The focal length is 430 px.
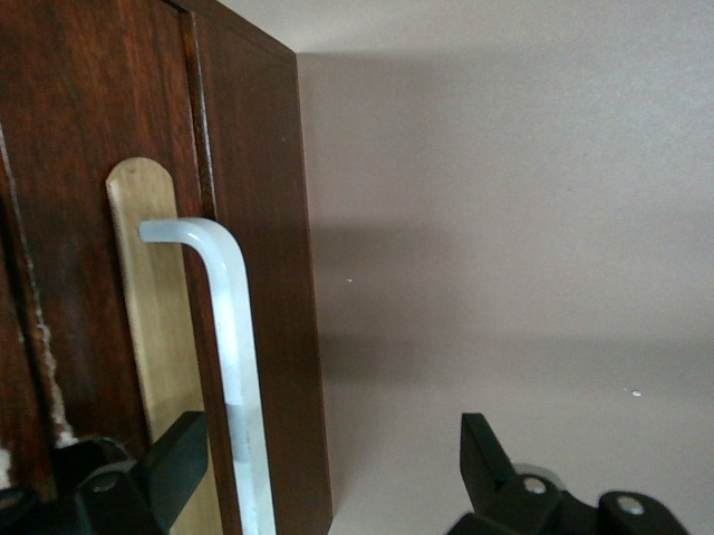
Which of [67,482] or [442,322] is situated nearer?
[67,482]

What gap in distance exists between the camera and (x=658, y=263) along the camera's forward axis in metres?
0.241

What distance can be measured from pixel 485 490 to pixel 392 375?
18.6cm

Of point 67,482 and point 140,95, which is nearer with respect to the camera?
point 67,482

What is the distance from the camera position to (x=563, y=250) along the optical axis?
0.833 ft

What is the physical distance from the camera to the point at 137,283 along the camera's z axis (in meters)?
0.146

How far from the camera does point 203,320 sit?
175 millimetres

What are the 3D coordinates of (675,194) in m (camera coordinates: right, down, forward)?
(0.171, -0.042, 0.232)

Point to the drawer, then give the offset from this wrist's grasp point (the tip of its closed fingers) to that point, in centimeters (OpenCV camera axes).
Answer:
[240, 134], offset (-4.7, -12.9, 4.3)

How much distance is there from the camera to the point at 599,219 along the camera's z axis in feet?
0.804

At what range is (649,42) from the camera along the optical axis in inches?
8.71

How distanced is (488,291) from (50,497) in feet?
0.759

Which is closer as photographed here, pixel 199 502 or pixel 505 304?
pixel 199 502

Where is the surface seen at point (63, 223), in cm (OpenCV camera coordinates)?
(-8.7, -1.4, 12.6)

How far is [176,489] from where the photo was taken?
0.417 ft

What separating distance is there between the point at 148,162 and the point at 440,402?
23.3cm

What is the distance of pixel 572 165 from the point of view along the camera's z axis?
24.3 centimetres

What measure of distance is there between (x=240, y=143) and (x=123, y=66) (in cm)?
6.6
